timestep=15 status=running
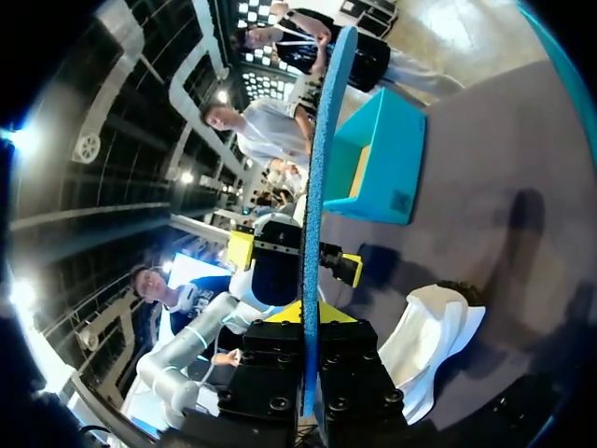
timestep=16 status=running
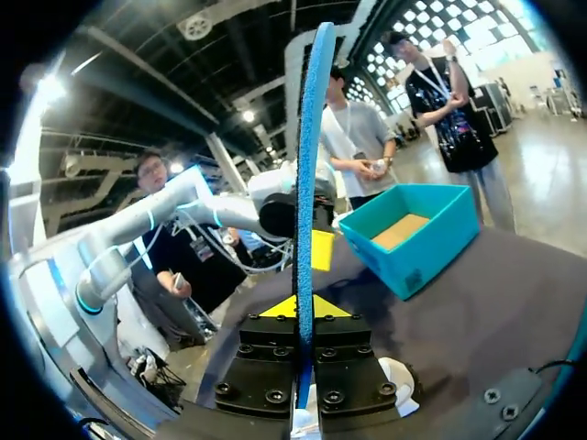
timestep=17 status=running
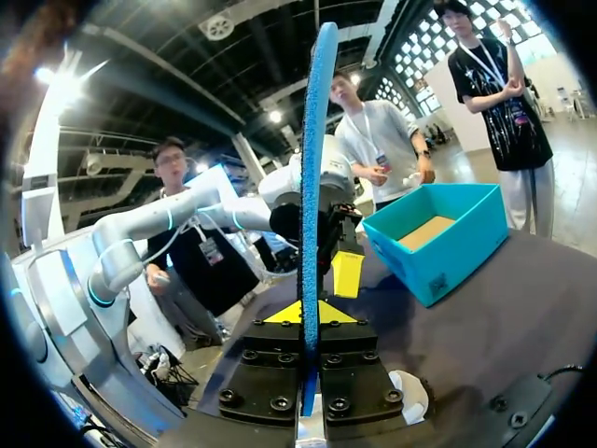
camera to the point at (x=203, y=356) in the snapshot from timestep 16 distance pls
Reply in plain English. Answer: The z-distance from the camera to the point at (x=203, y=356) in the snapshot from timestep 16 is 175.5 centimeters.
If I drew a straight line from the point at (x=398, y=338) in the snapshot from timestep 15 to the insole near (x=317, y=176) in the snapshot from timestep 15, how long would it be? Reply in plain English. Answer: Taking depth into account, the point at (x=398, y=338) in the snapshot from timestep 15 and the insole near (x=317, y=176) in the snapshot from timestep 15 are 25.2 centimeters apart.
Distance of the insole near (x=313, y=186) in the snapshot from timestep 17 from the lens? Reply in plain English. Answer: Relative to the camera, the insole near (x=313, y=186) in the snapshot from timestep 17 sits at a depth of 7.3 centimeters.
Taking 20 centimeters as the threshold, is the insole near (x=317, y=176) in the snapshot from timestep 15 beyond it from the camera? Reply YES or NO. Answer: NO
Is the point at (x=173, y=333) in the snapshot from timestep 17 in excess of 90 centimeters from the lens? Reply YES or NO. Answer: YES
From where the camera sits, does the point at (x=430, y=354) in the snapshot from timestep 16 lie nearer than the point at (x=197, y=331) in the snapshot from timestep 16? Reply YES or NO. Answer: YES
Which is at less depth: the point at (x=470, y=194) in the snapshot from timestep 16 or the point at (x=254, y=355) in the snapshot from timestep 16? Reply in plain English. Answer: Checking the point at (x=470, y=194) in the snapshot from timestep 16 against the point at (x=254, y=355) in the snapshot from timestep 16, the one with less depth is the point at (x=254, y=355) in the snapshot from timestep 16.
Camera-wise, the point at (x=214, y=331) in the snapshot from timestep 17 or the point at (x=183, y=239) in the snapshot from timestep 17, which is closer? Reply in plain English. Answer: Comparing the point at (x=214, y=331) in the snapshot from timestep 17 with the point at (x=183, y=239) in the snapshot from timestep 17, the nearer to the camera is the point at (x=183, y=239) in the snapshot from timestep 17.
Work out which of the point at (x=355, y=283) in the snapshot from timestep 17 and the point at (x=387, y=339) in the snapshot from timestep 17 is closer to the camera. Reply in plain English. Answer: Between the point at (x=355, y=283) in the snapshot from timestep 17 and the point at (x=387, y=339) in the snapshot from timestep 17, the lens is nearest to the point at (x=355, y=283) in the snapshot from timestep 17.
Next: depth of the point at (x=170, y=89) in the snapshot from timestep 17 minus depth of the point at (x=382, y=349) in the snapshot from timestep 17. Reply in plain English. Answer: How much farther the point at (x=170, y=89) in the snapshot from timestep 17 is than the point at (x=382, y=349) in the snapshot from timestep 17 from the camera: 229.4 centimeters.
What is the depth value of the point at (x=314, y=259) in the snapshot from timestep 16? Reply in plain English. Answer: In camera coordinates, the point at (x=314, y=259) in the snapshot from timestep 16 has a depth of 18.6 centimeters.
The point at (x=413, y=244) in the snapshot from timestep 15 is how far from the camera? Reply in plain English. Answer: The point at (x=413, y=244) in the snapshot from timestep 15 is at a depth of 36.3 centimeters.
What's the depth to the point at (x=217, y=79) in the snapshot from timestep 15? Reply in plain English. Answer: The scene depth at the point at (x=217, y=79) in the snapshot from timestep 15 is 446.9 centimeters.
